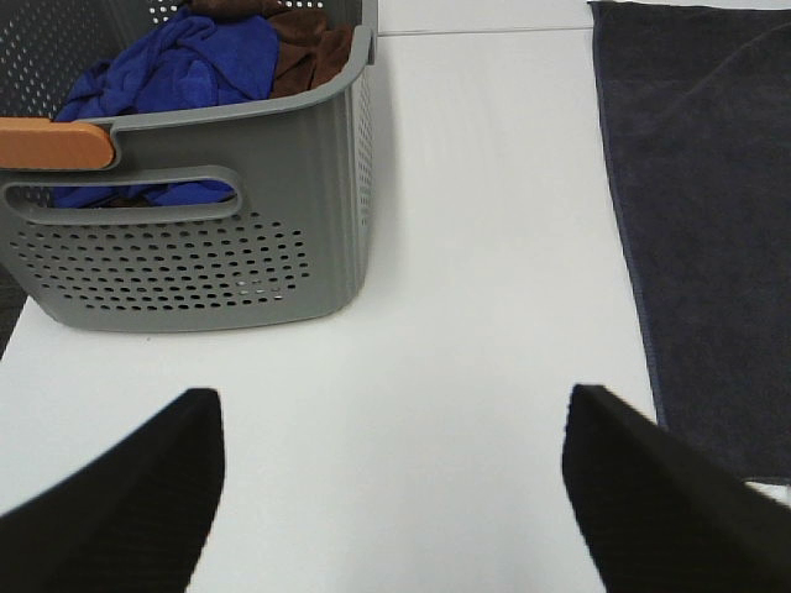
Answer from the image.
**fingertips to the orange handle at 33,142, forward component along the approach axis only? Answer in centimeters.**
18.5

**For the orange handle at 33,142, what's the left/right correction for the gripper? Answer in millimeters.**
162 left

